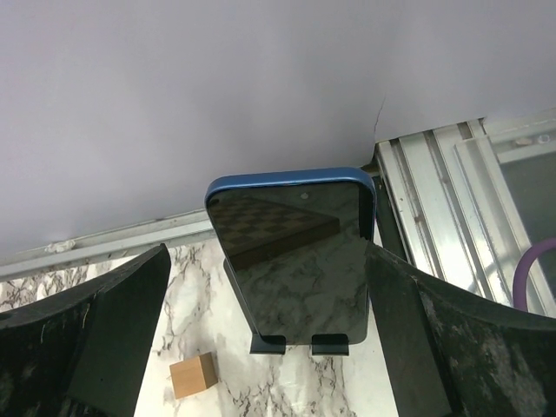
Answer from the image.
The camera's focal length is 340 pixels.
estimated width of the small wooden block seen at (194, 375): 3 cm
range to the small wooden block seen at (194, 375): 25 cm
